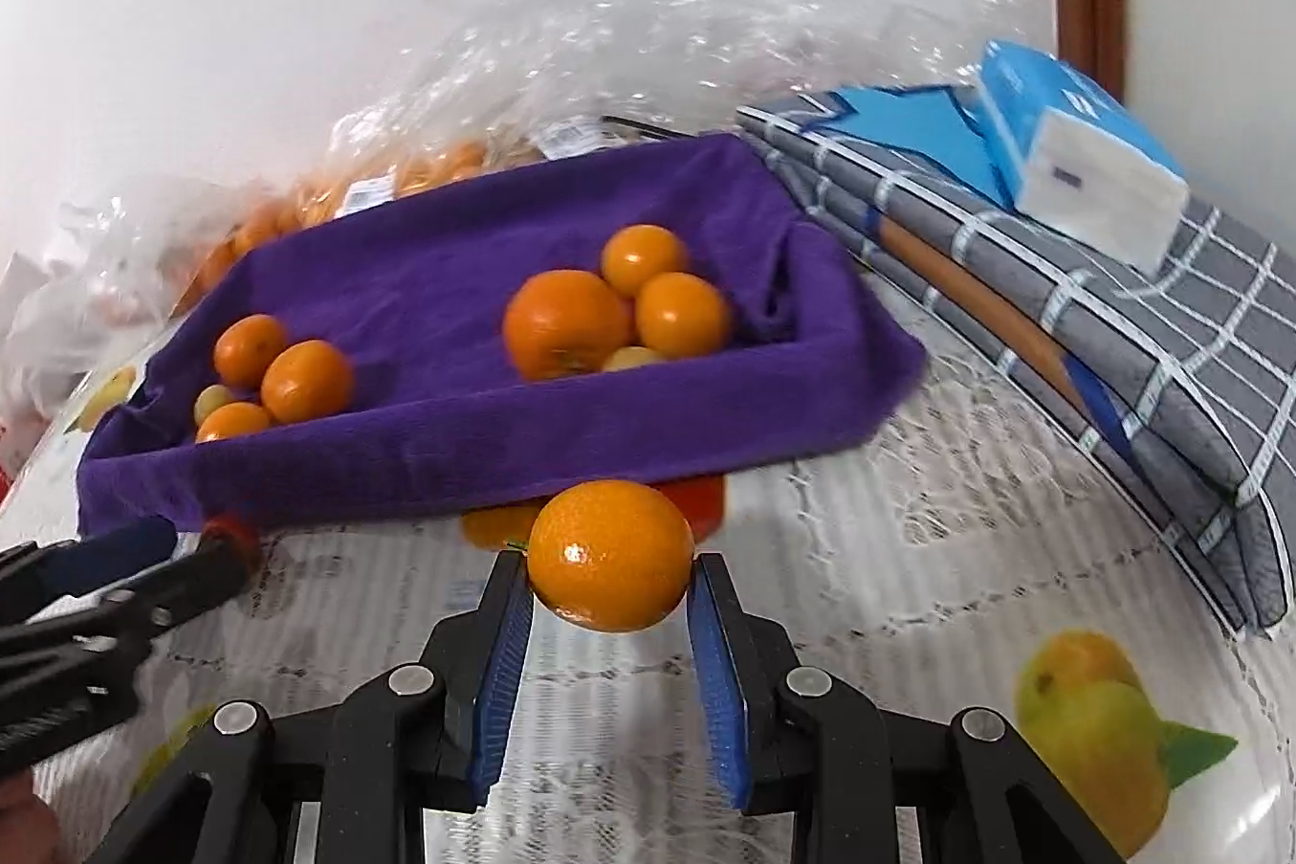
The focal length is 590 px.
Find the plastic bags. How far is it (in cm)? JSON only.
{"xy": [368, 189], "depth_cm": 39.1}
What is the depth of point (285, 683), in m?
0.15
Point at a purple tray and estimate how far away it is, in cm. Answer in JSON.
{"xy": [445, 456], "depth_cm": 17.1}
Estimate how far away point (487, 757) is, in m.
0.07
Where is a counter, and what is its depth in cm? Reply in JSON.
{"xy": [933, 630], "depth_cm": 12.4}
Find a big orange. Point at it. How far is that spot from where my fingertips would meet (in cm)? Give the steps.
Where the fingertips would meet: at (614, 583), depth: about 12.9 cm
Big orange: at (567, 322), depth: about 18.7 cm
Forward = object depth - fingertip depth = 18.7 - 12.9 = 5.8 cm
Right of the fingertips: about -1.5 cm
Down from the fingertips: about -6.8 cm
Distance = sqrt(forward^2 + right^2 + down^2) = sqrt(5.8^2 + (-1.5)^2 + (-6.8)^2) = 9.1 cm
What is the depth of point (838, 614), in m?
0.13
